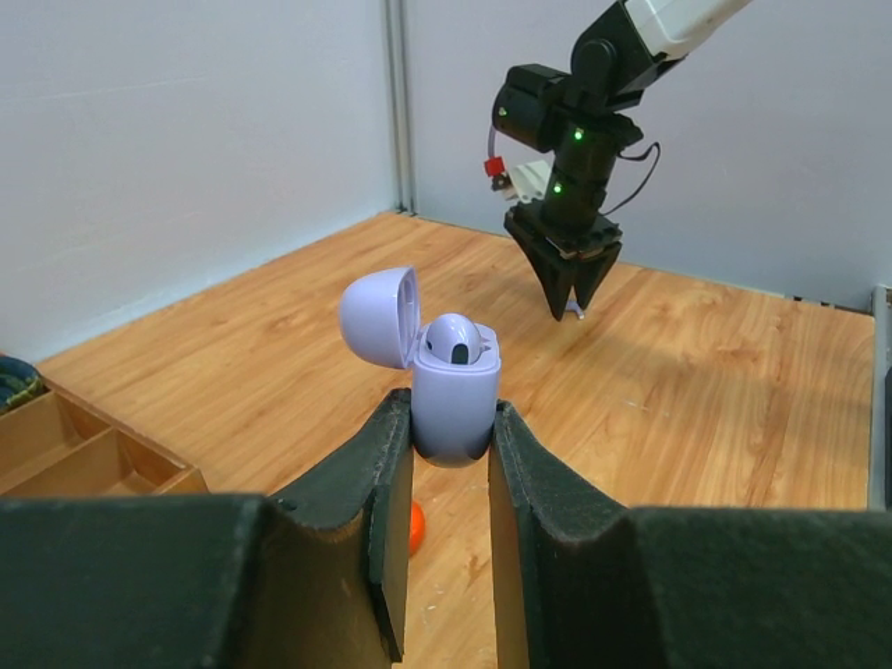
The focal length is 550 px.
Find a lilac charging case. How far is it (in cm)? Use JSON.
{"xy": [453, 393], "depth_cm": 11.7}
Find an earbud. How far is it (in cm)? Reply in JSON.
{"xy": [453, 340], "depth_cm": 12.2}
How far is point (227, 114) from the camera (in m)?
0.68
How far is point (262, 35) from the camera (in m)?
0.69
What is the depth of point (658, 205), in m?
0.77
